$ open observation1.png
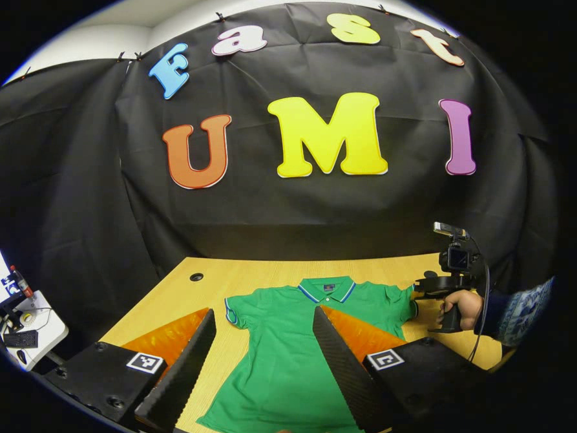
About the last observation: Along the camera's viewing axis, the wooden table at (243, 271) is 69 cm out.
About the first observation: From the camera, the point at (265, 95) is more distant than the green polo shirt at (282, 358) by 22 cm.
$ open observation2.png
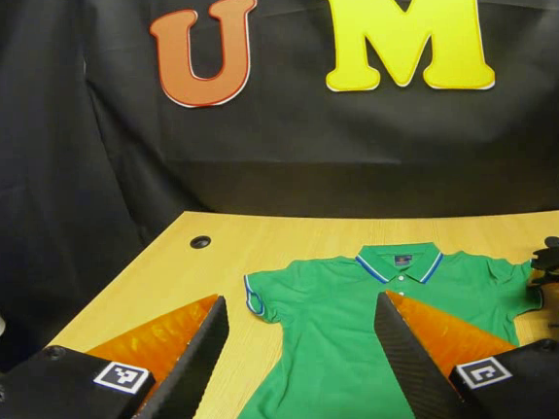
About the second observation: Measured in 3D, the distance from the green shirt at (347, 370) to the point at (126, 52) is 93 cm.
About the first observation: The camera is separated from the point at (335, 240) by 67 cm.
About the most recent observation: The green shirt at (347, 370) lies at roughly 38 cm from the camera.
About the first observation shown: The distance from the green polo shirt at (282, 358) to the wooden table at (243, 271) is 40 cm.
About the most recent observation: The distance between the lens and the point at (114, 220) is 88 cm.
